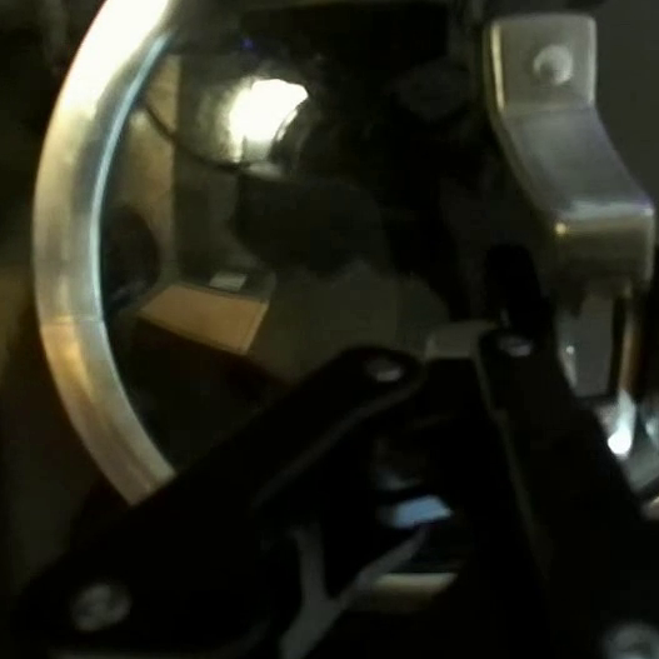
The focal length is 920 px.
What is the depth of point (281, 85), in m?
0.175
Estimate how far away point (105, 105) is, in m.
0.163
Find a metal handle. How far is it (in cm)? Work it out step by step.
Position in the image: (562, 158)
Endpoints: (528, 15), (637, 384)
Span in the image = √((637 − 528)² + (384 − 15)²) = 385 px
Physical span ≈ 6.6 cm
Distance = focal length × physical span ÷ span in the image = 920 × 6.6 ÷ 385 = 15.8 cm
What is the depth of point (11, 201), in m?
0.177
